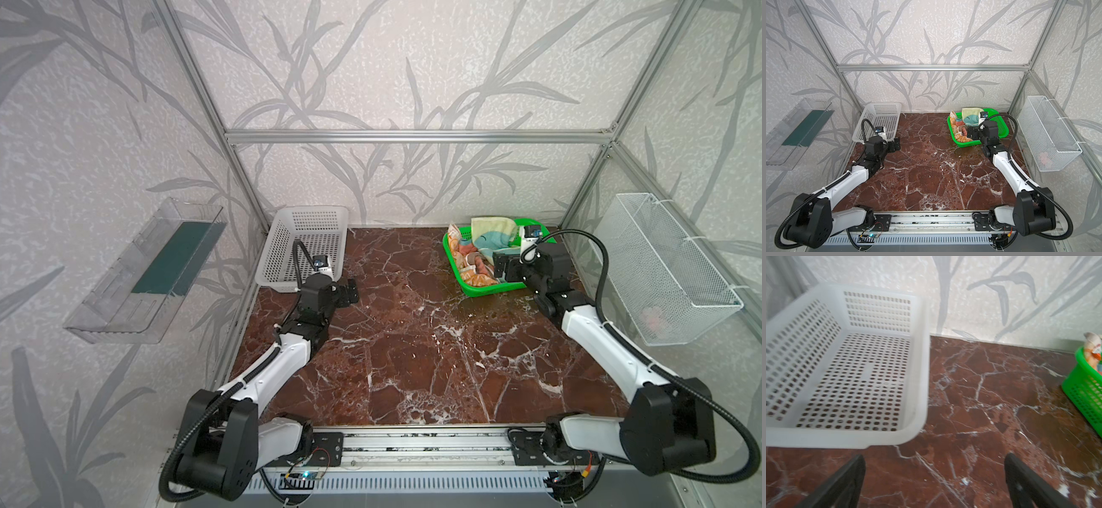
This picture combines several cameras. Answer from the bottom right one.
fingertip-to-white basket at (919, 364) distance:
161 mm
